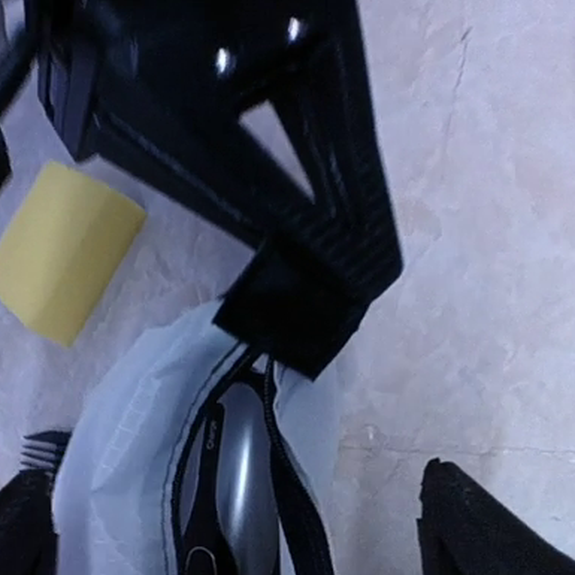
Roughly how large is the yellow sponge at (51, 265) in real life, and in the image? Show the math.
Actual size ≈ 8.1 cm
Edge pixels: (20, 320), (100, 183)
Size in the image = √((100 − 20)² + (320 − 183)²) = 159 px
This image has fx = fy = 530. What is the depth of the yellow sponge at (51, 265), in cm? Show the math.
Distance from the camera = focal length × actual size / size in the image = 530 × 8.1 / 159 = 27.0 cm
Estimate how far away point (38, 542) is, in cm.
8.4
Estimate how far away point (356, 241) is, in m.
0.115
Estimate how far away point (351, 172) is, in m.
0.118
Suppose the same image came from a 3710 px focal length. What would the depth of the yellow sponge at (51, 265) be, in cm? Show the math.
Distance from the camera = focal length × actual size / size in the image = 3710 × 8.1 / 159 = 189.0 cm
